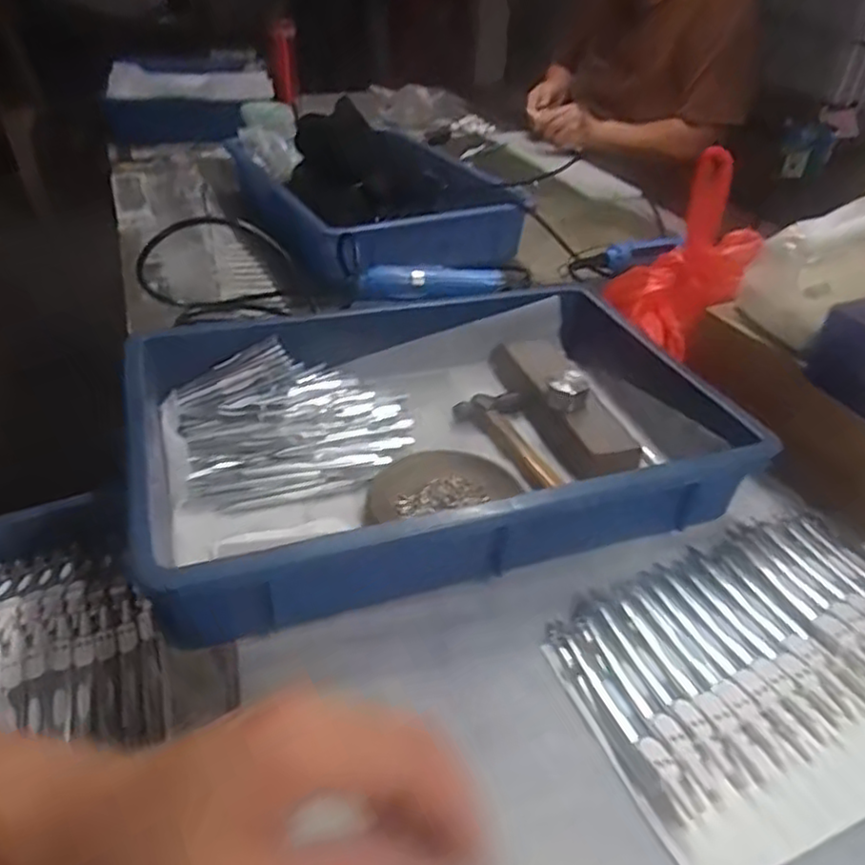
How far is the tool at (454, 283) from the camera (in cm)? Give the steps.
Opposite edges: (356, 283), (530, 283)
Physical size across the line of sight ≈ 20.0 cm
Apparent size = 530 - 356 = 174 px
Focal length ≈ 700 px
Distance from the camera = focal length × physical size / apparent size = 700 × 20.0 / 174 = 80.5 cm
